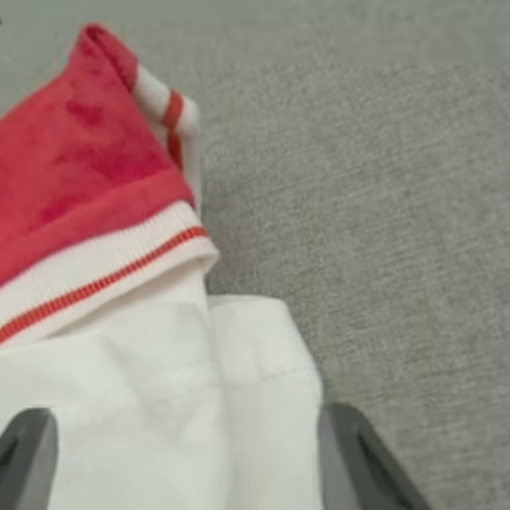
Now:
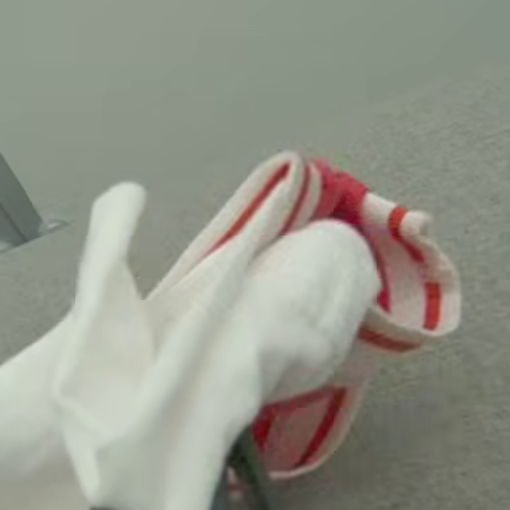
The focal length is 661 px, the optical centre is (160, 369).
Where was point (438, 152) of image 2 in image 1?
out of view
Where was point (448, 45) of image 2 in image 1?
out of view
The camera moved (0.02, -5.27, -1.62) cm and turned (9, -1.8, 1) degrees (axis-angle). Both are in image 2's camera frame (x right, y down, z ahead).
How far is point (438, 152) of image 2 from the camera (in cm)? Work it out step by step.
Same point in image 1: out of view, so can't triangulate
Estimated depth: about 27.4 cm
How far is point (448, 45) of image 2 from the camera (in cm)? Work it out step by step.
Same point in image 1: out of view, so can't triangulate
Estimated depth: about 58.3 cm
